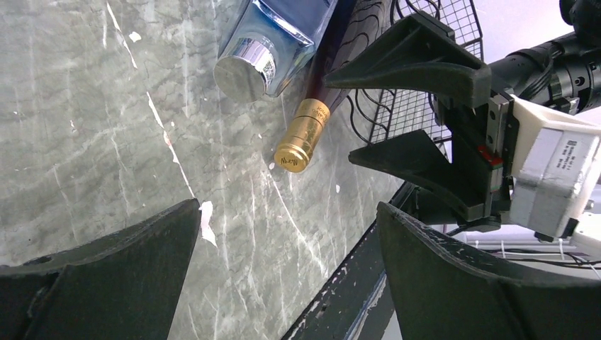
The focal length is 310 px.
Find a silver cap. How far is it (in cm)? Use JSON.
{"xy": [244, 67], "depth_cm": 17.9}
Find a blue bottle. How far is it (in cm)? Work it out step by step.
Pixel: (272, 39)
Opposite edges: (231, 25), (308, 60)
Span in the image = sqrt((308 - 231)**2 + (60 - 25)**2) = 85 px
True span ~ 5.6 cm
Depth = focal length * true span / span in the image = 310 * 5.6 / 85 = 20.4 cm
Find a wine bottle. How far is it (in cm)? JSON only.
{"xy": [357, 23], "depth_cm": 32.6}
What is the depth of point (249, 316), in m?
0.24
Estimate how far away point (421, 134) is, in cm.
29.1
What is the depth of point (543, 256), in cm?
67.4
